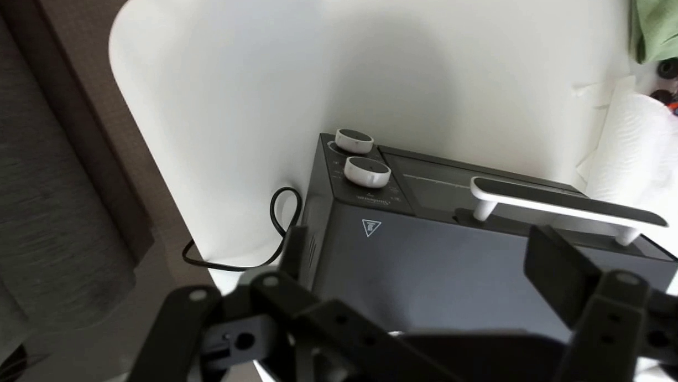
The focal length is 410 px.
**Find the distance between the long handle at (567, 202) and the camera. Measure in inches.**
14.1 inches.

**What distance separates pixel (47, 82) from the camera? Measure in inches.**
38.2 inches.

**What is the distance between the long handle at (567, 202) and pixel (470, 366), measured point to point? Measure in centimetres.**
32.4 centimetres.

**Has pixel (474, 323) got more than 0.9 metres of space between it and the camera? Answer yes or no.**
No.

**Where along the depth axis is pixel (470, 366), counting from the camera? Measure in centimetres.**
8.6 centimetres.

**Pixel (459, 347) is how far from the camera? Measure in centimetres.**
9.1 centimetres.

